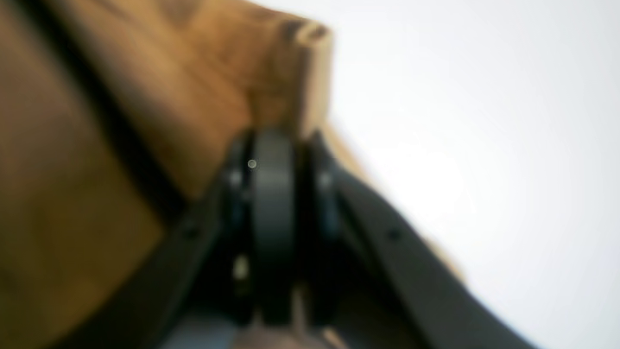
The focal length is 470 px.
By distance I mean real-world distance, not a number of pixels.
Pixel x=140, y=310 from pixel x=593, y=302, distance?

0.407 meters.

Note to self: check how much farther pixel x=65, y=22 is from the camera than pixel x=140, y=310.

0.076 meters.

Less than 0.087 meters from the camera: is that where pixel x=103, y=93 is? Write 1 for yes and 0 for no.

0

Which of these two is further from the camera: pixel x=327, y=6, pixel x=151, y=314?

Pixel x=327, y=6.

